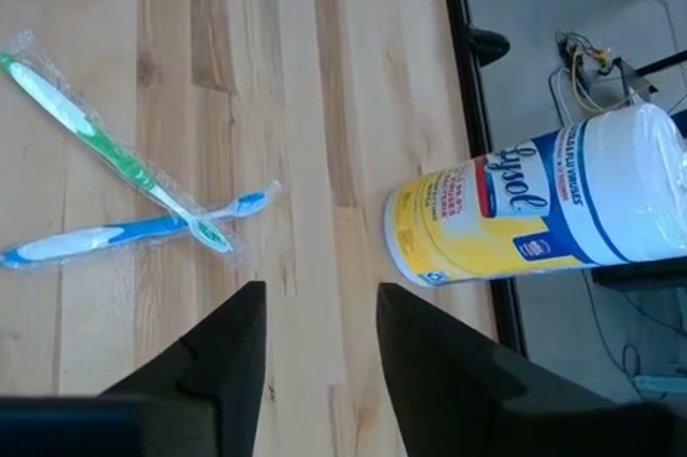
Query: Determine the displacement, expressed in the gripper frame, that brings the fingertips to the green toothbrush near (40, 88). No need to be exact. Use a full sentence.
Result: In gripper coordinates, the offset from the fingertips to the green toothbrush near (40, 88) is 157 mm left, 29 mm up and 207 mm forward.
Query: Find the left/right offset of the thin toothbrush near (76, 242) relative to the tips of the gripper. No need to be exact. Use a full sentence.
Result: For the fingers to line up with the thin toothbrush near (76, 242), the hand should shift 133 mm left.
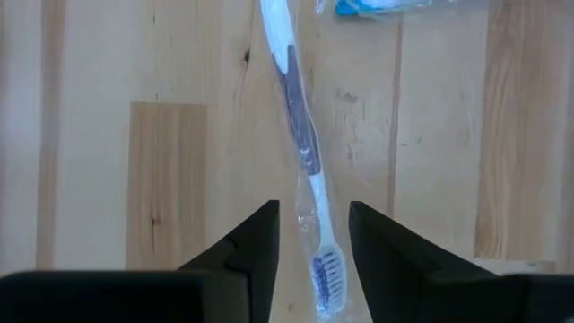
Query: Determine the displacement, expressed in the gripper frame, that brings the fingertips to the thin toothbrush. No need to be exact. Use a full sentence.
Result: In gripper coordinates, the offset from the fingertips to the thin toothbrush is 10 mm right, 44 mm down and 23 mm forward.
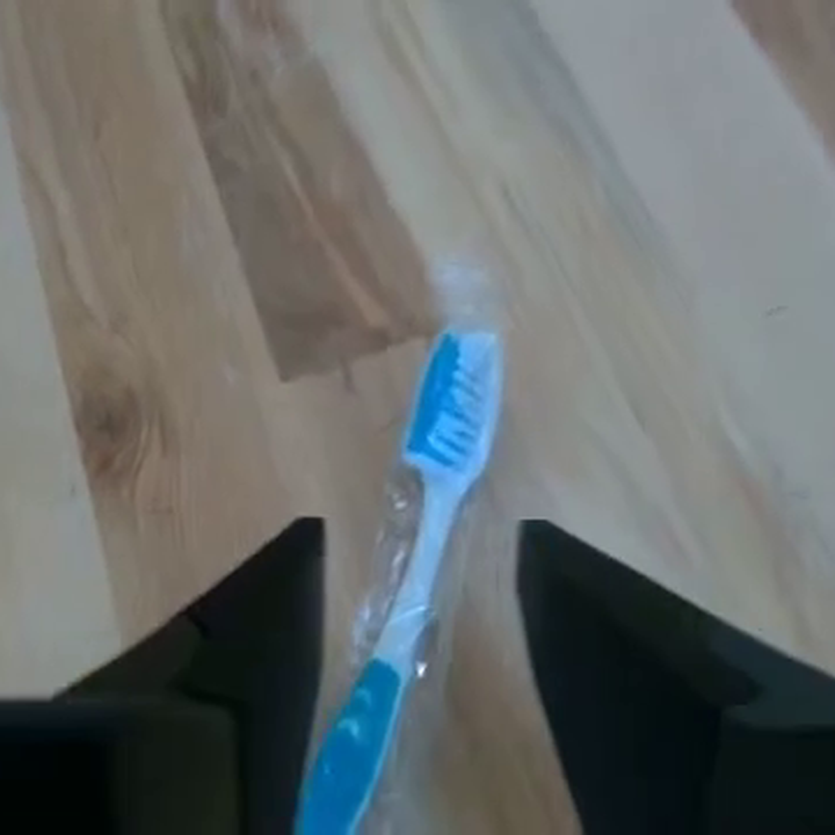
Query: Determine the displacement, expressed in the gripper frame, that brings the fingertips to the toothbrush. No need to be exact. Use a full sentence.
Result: In gripper coordinates, the offset from the fingertips to the toothbrush is 10 mm right, 5 mm up and 42 mm forward.
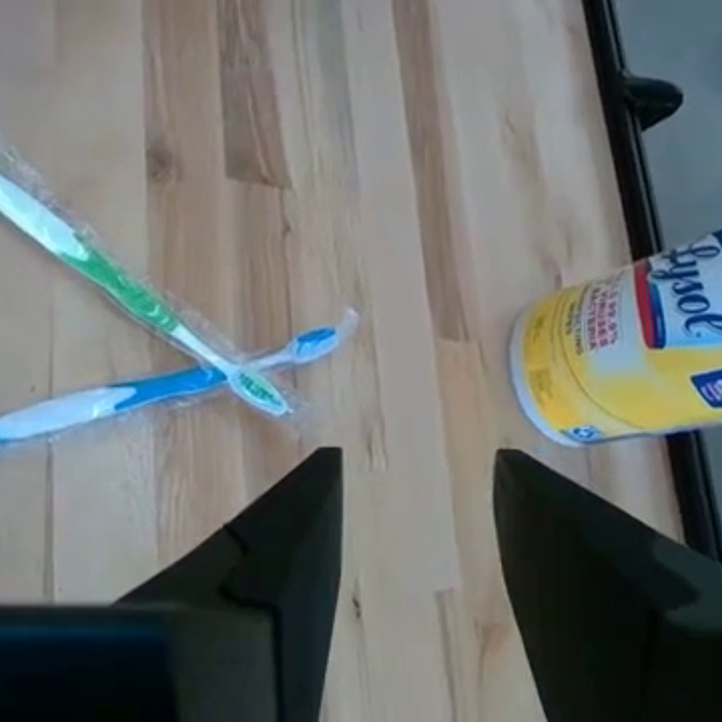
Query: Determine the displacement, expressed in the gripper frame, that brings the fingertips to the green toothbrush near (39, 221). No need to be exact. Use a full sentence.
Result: In gripper coordinates, the offset from the fingertips to the green toothbrush near (39, 221) is 153 mm left, 13 mm up and 198 mm forward.
